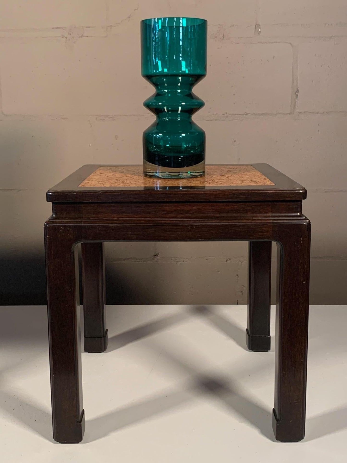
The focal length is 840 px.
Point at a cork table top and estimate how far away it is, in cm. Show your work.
Location: (176, 188)
Edge pixels: (48, 190), (304, 188)
Span in pixels = √((304 - 48)² + (190 - 188)²) = 256 px
Actual span ≈ 41.6 cm
Depth = focal length × actual span / span in pixels = 840 × 41.6 / 256 = 136.5 cm
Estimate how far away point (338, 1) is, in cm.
191.9
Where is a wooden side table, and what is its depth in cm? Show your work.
Location: (178, 219)
Edge pixels: (46, 266), (308, 268)
Span in pixels = √((308 - 46)² + (268 - 266)²) = 262 px
Actual span ≈ 41.5 cm
Depth = focal length × actual span / span in pixels = 840 × 41.5 / 262 = 133.1 cm
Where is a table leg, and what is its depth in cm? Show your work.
Location: (291, 332)
Edge pixels: (289, 441), (295, 224)
Span in pixels = √((295 - 289)² + (441 - 224)²) = 217 px
Actual span ≈ 34.6 cm
Depth = focal length × actual span / span in pixels = 840 × 34.6 / 217 = 133.9 cm
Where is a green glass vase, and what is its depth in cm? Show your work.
Location: (173, 95)
Edge pixels: (173, 17), (173, 177)
Span in pixels = 177 - 17 = 160 px
Actual span ≈ 27.8 cm
Depth = focal length × actual span / span in pixels = 840 × 27.8 / 160 = 145.9 cm
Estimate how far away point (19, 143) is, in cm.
200.4
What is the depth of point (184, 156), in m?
1.463
